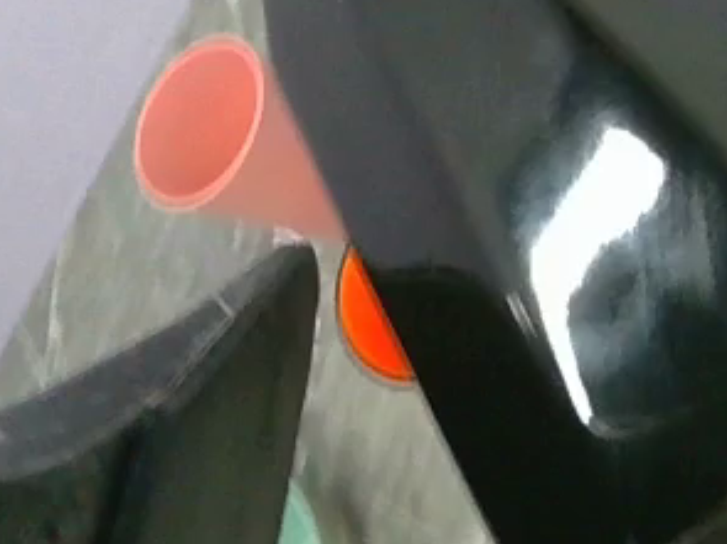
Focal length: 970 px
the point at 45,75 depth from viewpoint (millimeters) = 683
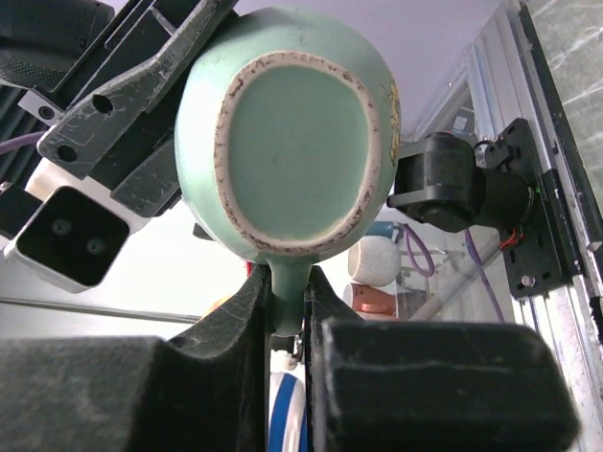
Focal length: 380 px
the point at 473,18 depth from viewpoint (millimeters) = 524
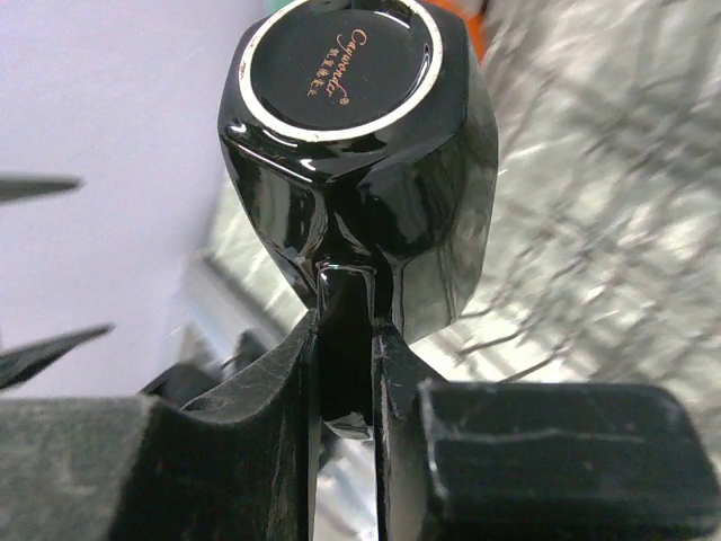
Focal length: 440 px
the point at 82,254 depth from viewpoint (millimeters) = 594
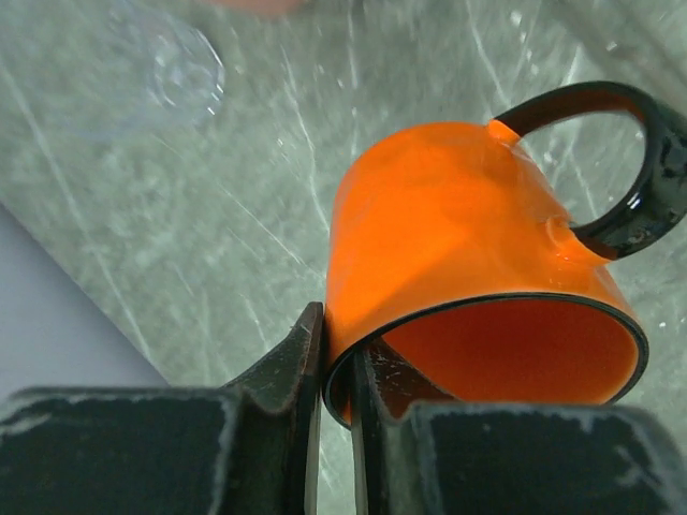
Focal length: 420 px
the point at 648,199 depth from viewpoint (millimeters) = 82
